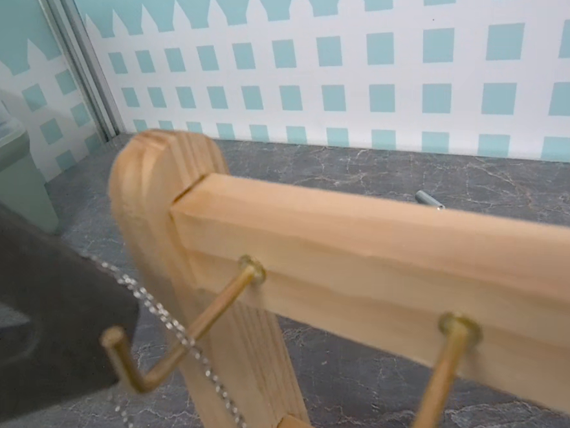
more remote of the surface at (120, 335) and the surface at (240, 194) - The surface at (240, 194)
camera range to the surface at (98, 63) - 72.9cm
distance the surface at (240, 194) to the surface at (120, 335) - 3.8cm
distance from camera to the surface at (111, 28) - 67.8cm
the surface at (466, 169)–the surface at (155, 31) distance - 45.9cm
